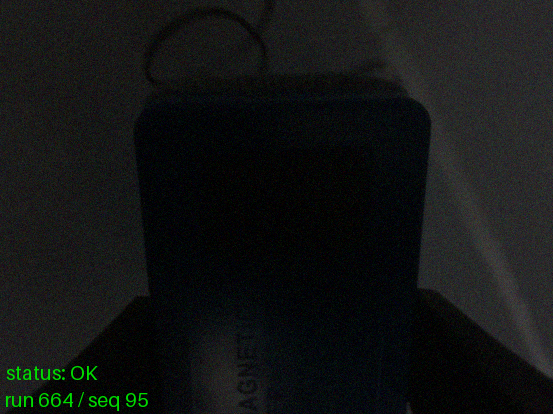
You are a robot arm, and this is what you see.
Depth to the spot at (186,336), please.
0.101 meters.
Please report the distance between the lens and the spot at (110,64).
0.172 meters.
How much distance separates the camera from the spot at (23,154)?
0.183 meters.
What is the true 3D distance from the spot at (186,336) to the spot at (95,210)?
0.105 meters.
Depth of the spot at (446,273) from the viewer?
0.202 meters.
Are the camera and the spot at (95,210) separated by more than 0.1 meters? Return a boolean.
True
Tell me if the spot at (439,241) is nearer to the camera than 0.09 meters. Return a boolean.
False
